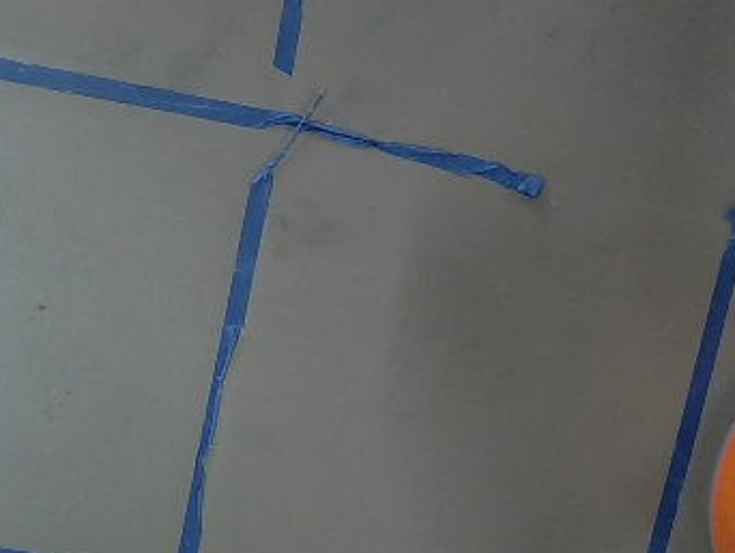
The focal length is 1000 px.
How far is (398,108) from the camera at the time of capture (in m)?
0.480

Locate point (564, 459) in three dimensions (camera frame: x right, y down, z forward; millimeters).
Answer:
(99, 93, 520)

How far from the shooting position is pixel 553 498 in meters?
0.523

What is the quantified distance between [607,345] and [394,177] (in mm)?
138

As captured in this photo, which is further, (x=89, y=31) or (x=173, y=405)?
(x=173, y=405)

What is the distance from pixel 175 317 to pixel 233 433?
66 mm

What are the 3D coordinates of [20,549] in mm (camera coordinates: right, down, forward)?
(-174, 137, 495)

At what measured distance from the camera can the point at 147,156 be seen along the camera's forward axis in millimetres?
469

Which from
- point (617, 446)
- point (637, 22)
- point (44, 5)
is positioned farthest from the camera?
point (617, 446)

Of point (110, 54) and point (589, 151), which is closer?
point (110, 54)

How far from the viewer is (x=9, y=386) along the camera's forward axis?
0.480 metres

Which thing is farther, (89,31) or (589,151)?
(589,151)

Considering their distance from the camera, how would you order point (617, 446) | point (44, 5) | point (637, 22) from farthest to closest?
point (617, 446) → point (637, 22) → point (44, 5)

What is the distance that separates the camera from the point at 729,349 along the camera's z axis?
0.520 meters

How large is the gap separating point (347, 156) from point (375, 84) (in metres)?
0.036

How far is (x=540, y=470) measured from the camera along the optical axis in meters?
0.519

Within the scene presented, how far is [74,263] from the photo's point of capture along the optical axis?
474mm

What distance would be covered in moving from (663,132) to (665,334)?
0.101 metres

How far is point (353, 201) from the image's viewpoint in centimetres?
48.5

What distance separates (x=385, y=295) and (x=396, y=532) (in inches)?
4.84

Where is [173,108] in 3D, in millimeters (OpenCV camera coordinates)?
(-92, -80, 467)

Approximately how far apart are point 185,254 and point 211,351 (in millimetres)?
50

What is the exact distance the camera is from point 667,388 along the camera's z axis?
520mm
